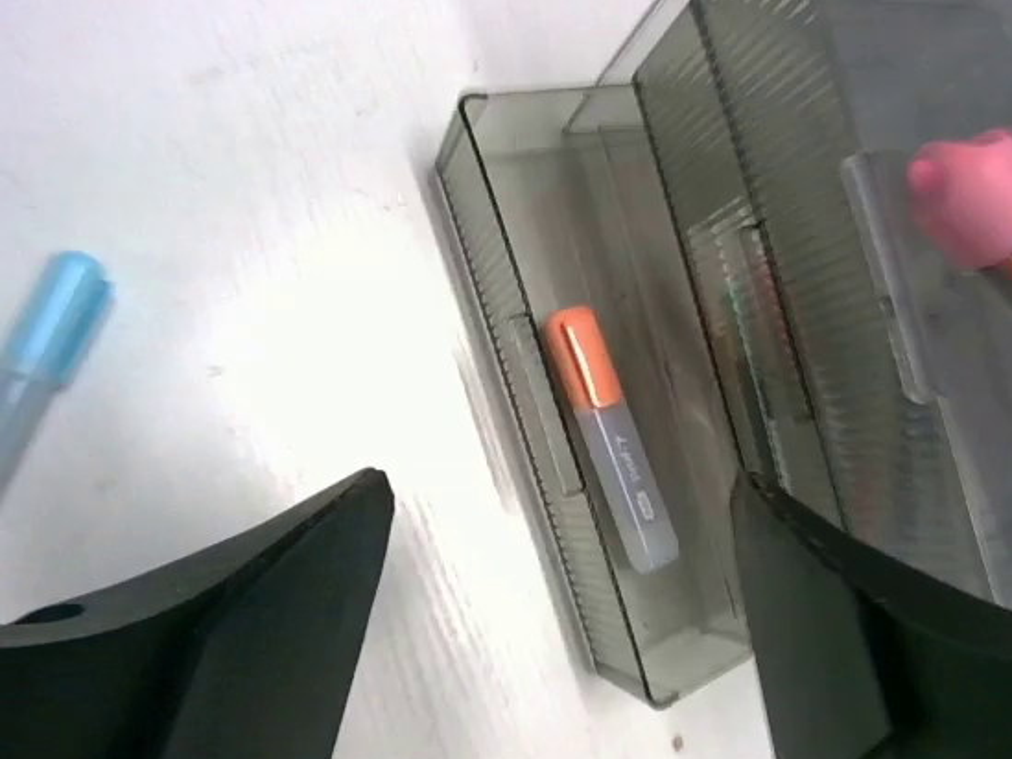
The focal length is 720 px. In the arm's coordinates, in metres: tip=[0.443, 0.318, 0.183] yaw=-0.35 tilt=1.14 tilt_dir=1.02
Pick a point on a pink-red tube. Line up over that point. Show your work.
Pink-red tube: at (987, 198)
Going straight down, the gripper lands at: (417, 523)
Error right in the picture ≈ 0.152 m
Error up in the picture ≈ 0.105 m
Picture right, in the arm's axes = (cos(yaw), sin(yaw)) = (cos(-0.35), sin(-0.35)) = (0.939, -0.343)
Picture up, in the arm's axes = (-sin(yaw), cos(yaw)) = (0.343, 0.939)
Move = error right × picture right + error up × picture up = 0.152 × (0.939, -0.343) + 0.105 × (0.343, 0.939) = (0.179, 0.046) m
New position = tip + move = (0.443, 0.318) + (0.179, 0.046) = (0.622, 0.364) m
Length of the move = √(0.179² + 0.046²) = 0.185 m
Lined up already (within 0.02 m)? 0.185 ≥ 0.02, so no
